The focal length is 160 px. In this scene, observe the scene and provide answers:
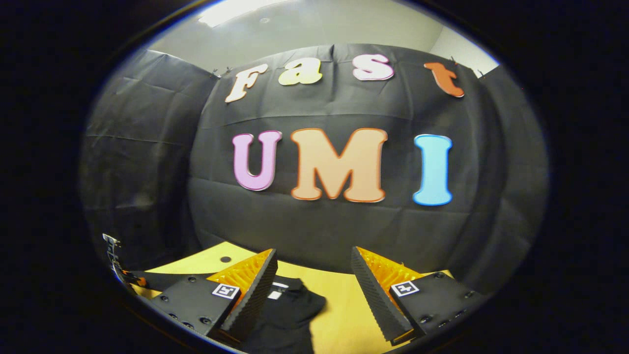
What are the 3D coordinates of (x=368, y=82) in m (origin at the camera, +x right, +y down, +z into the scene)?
(0.231, -0.494, 0.472)

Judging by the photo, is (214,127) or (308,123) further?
(214,127)

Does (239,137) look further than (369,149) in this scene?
Yes

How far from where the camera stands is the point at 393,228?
0.515 meters

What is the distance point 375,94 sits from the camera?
1.544 feet

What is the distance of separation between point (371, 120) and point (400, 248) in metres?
0.541

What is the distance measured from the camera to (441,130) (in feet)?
1.332

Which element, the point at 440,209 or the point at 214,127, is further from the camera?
the point at 214,127

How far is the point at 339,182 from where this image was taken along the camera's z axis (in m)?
0.561

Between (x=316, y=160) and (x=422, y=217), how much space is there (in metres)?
0.458

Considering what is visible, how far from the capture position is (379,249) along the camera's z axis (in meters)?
0.541

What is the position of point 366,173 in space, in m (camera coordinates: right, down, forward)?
(0.190, -0.073, 0.519)

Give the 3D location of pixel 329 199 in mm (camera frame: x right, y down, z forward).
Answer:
(72, 30, 591)

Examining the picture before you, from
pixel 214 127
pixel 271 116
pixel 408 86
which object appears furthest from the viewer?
pixel 214 127

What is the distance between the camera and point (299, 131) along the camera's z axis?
23.11 inches

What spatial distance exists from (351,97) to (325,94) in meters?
0.116

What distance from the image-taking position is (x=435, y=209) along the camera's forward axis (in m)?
0.463

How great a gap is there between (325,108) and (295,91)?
0.208m

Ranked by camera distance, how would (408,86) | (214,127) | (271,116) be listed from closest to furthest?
1. (408,86)
2. (271,116)
3. (214,127)

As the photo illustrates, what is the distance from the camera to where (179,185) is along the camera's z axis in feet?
2.667

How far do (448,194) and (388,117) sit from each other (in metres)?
0.386

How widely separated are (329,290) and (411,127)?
0.754 m

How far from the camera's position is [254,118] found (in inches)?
26.95
